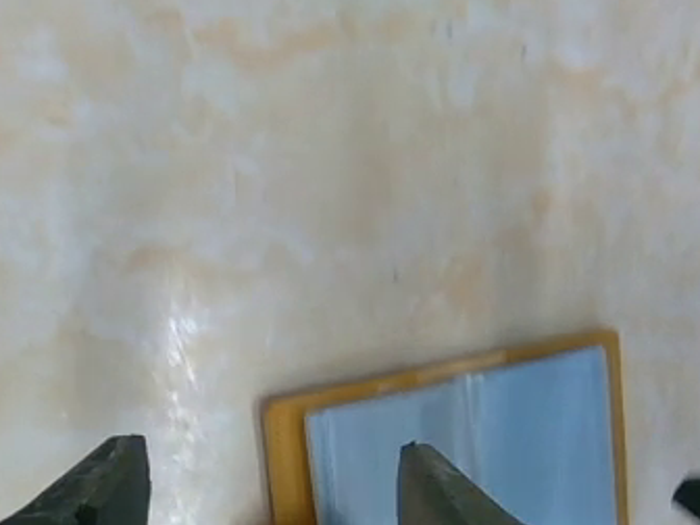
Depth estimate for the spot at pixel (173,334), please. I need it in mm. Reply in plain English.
That's 269 mm.
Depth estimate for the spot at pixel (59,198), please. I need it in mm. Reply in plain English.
That's 250 mm.
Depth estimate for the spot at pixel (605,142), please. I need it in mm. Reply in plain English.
That's 369 mm.
